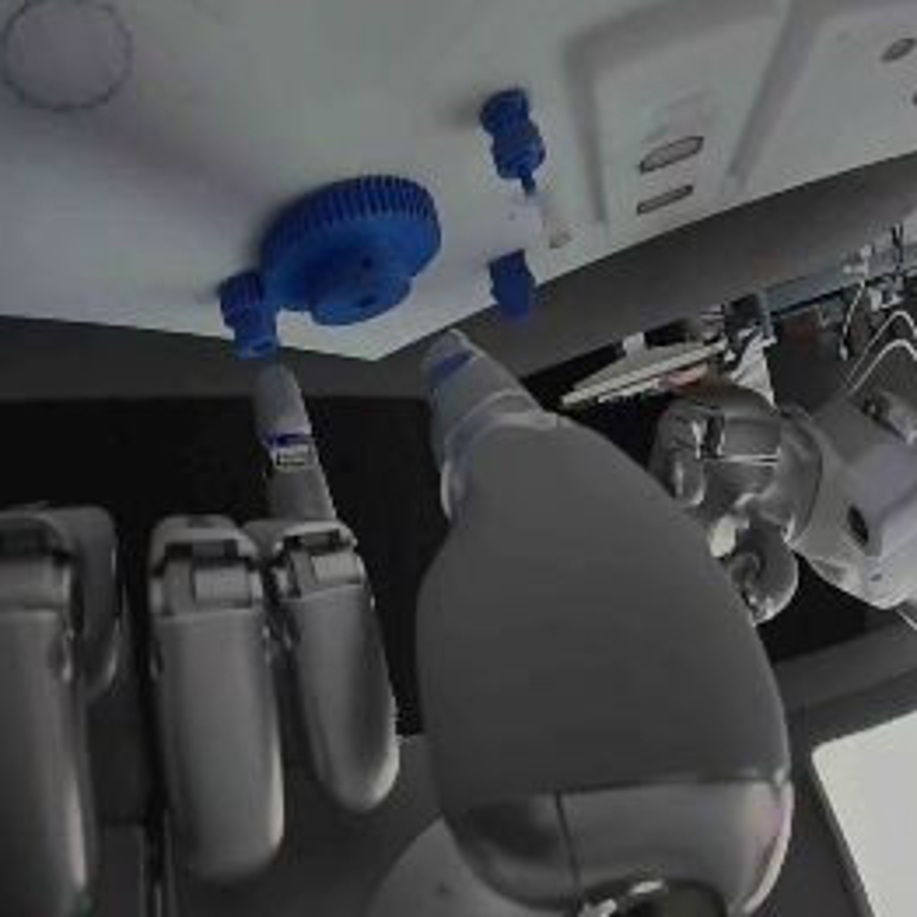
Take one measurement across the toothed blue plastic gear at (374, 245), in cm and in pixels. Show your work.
True size ≈ 5.3 cm
Endpoints: (264, 273), (438, 230)
Size in pixels = sqrt((438 - 264)^2 + (273 - 230)^2) = 179 px
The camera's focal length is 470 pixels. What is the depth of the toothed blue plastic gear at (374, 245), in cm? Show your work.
Depth = focal length * true size / size in pixels = 470 * 5.3 / 179 = 13.9 cm
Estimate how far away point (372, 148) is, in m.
0.111
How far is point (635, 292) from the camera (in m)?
0.343
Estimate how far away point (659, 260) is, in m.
0.278
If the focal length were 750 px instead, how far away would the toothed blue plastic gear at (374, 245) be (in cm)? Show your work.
Depth = focal length * true size / size in pixels = 750 * 5.3 / 179 = 22.2 cm
